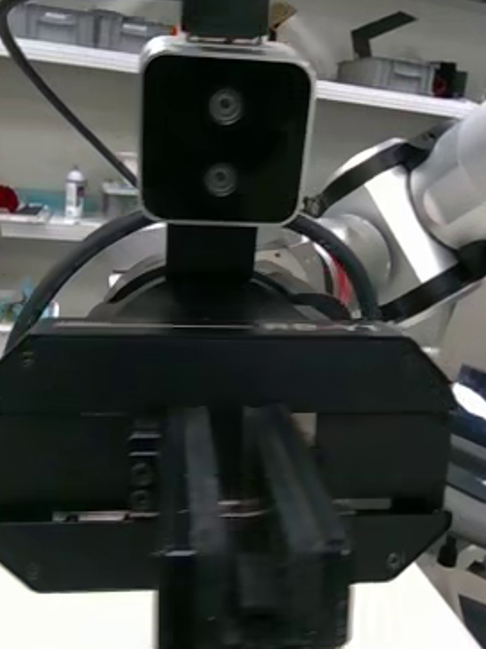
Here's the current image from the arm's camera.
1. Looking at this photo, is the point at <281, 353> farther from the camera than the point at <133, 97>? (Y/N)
N
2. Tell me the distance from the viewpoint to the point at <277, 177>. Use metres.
~0.18m
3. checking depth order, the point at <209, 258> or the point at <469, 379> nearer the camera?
The point at <209, 258>
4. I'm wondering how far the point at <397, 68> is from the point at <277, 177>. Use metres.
~2.75m
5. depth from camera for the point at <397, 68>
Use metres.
~2.71m
